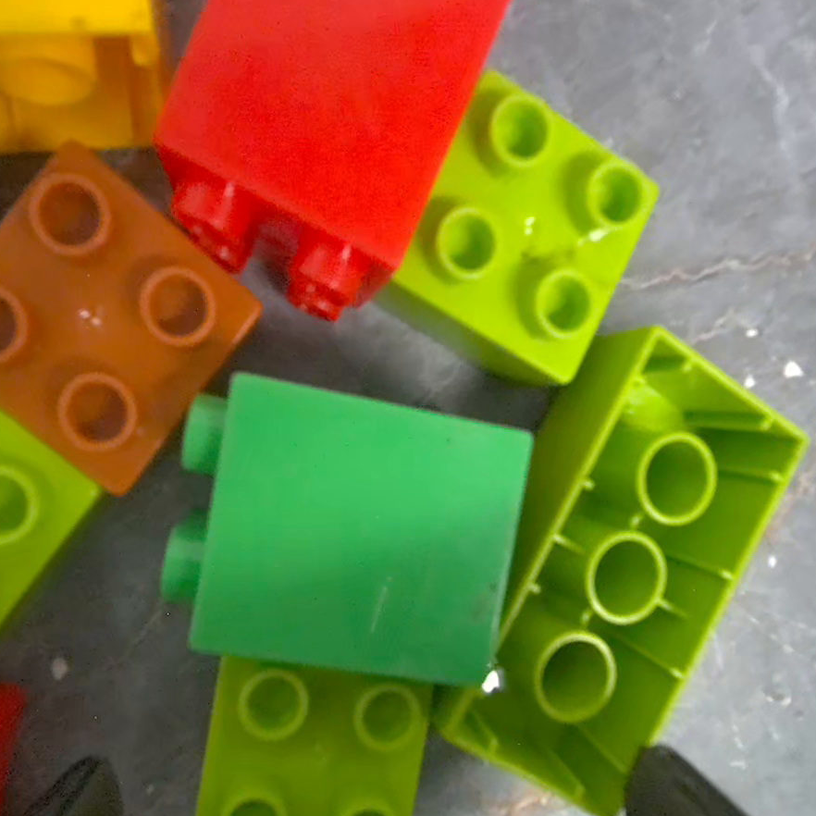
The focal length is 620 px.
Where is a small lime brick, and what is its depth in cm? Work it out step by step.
Pixel: (309, 765)
Edge pixels: (205, 755), (417, 785)
Apparent size = √((417 - 205)² + (785 - 755)²) = 214 px
Actual size ≈ 3.0 cm
Distance from the camera = focal length × actual size / apparent size = 620 × 3.0 / 214 = 8.7 cm
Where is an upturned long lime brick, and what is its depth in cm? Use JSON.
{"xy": [636, 560], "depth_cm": 9.5}
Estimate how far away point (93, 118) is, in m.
0.091
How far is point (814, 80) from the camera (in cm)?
11.8
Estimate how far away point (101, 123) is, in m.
0.092
